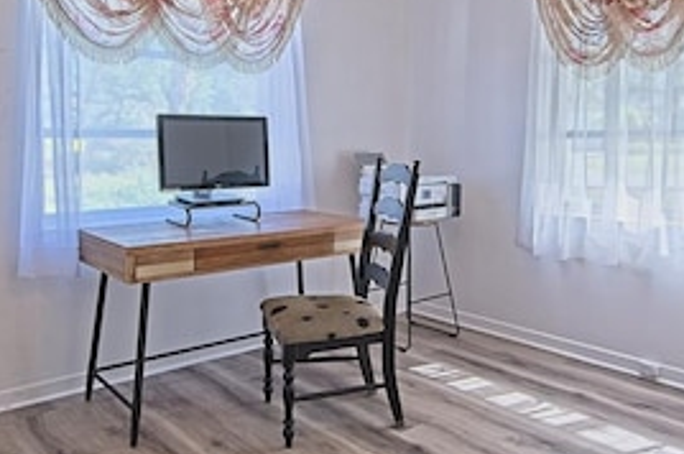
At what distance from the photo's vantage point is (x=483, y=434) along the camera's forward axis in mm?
2597

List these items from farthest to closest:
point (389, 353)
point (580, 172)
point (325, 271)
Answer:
point (325, 271) > point (580, 172) > point (389, 353)

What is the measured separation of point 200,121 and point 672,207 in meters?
2.14

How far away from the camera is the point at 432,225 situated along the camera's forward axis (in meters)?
4.04

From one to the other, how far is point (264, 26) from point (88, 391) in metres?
1.91

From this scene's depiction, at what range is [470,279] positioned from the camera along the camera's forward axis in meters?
3.94

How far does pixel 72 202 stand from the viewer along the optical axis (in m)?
2.85

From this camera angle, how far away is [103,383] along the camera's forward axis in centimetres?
288

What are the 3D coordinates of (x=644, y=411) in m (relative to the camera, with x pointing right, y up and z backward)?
(1.24, -0.75, -2.80)

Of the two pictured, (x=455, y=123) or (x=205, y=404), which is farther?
(x=455, y=123)

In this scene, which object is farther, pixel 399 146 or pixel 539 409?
pixel 399 146

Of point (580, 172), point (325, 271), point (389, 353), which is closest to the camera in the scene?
point (389, 353)

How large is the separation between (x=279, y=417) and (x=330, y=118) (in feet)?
5.78

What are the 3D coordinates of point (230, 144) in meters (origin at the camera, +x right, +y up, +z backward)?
(-0.53, 0.40, -3.10)

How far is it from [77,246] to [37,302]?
30cm

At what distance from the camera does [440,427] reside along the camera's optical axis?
2659 mm

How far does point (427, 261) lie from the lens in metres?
4.17

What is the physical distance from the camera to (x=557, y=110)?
10.9ft

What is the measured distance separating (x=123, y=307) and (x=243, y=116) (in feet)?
3.55

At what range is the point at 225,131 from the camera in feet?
10.1

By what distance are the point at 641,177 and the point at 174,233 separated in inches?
82.5

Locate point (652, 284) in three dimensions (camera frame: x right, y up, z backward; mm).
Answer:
(1433, -254, -3103)
